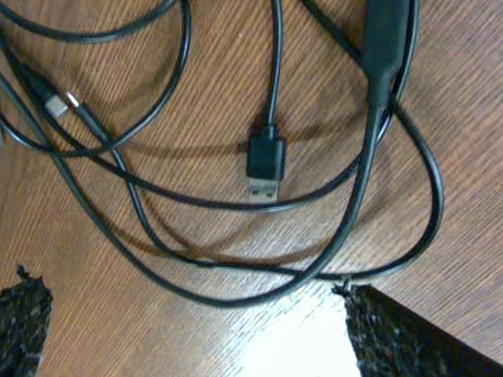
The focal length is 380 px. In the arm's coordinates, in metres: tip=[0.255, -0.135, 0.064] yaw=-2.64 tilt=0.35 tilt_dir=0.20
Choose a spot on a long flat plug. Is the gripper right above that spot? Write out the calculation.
Long flat plug: at (389, 24)
Where the gripper would land: (257, 199)
Offset right in the image ≈ 0.039 m
Offset up in the image ≈ 0.067 m
Image right, in the arm's axes = (cos(yaw), sin(yaw)) = (cos(-2.64), sin(-2.64)) = (-0.877, -0.481)
Image up, in the arm's axes = (-sin(yaw), cos(yaw)) = (0.481, -0.877)
Move = offset right × image right + offset up × image up = 0.039 × (-0.877, -0.481) + 0.067 × (0.481, -0.877) = (-0.002, -0.078) m
Goal = tip + move = (0.255, -0.135) + (-0.002, -0.078) = (0.253, -0.213) m
Length of the move = √((-0.002)² + (-0.078)²) = 0.078 m
Lined up (within 0.02 m)? 0.078 ≥ 0.02, so no
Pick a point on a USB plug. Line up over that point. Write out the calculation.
USB plug: at (266, 171)
Where the gripper would land: (257, 199)
Offset right in the image ≈ 0.004 m
Offset up in the image ≈ 0.013 m
Image right, in the arm's axes = (cos(yaw), sin(yaw)) = (cos(-2.64), sin(-2.64)) = (-0.877, -0.481)
Image up, in the arm's axes = (-sin(yaw), cos(yaw)) = (0.481, -0.877)
Move = offset right × image right + offset up × image up = 0.004 × (-0.877, -0.481) + 0.013 × (0.481, -0.877) = (0.003, -0.013) m
Goal = tip + move = (0.255, -0.135) + (0.003, -0.013) = (0.258, -0.148) m
Length of the move = √(0.003² + (-0.013)²) = 0.013 m
Lined up before moving (within 0.02 m)? 0.013 < 0.02, so yes
